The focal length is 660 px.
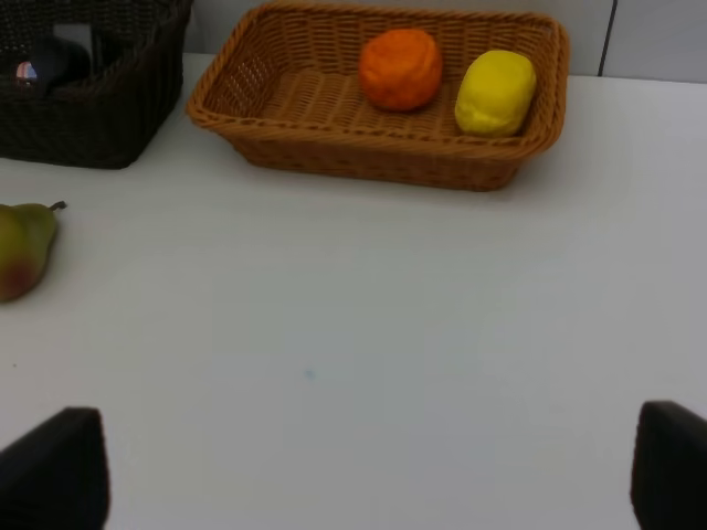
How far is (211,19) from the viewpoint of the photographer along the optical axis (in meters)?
0.689

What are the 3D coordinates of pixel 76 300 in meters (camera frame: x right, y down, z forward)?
(-0.208, 0.023, 0.507)

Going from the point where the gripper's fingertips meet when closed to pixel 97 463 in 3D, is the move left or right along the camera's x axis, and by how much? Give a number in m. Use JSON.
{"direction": "left", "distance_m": 0.048}

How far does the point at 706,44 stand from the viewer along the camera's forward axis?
59.6 centimetres

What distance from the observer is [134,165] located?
2.011 feet

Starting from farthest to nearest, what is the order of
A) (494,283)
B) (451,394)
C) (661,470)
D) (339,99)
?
(339,99), (494,283), (451,394), (661,470)

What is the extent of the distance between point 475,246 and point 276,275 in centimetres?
15.3

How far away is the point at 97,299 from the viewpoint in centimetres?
50.6

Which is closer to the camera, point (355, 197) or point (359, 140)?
point (359, 140)

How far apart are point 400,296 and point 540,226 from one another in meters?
0.128

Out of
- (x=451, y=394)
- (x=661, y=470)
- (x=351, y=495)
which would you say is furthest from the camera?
(x=451, y=394)

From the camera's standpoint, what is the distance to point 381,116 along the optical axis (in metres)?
0.603

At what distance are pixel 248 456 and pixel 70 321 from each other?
0.603 feet

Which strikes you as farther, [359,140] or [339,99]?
[339,99]

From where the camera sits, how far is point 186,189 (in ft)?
1.914

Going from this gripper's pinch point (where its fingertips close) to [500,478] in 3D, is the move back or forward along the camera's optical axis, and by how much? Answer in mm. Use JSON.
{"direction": "forward", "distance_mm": 264}

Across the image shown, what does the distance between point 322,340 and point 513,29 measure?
1.122 feet

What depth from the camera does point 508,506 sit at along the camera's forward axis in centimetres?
37.3

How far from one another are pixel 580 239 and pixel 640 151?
0.120 meters

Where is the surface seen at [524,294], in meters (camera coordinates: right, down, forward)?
(0.122, 0.017, 0.473)

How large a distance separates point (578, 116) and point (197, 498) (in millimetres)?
454

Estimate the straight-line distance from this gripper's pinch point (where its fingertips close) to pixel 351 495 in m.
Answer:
0.283

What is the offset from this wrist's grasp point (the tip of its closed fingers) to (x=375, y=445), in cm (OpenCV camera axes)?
(0.9, 7.6, 28.5)

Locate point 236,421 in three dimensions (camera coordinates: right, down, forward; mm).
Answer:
(-73, 96, 424)

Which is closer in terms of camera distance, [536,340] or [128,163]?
[536,340]

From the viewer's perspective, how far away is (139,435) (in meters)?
0.425

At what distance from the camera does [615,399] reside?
41.1cm
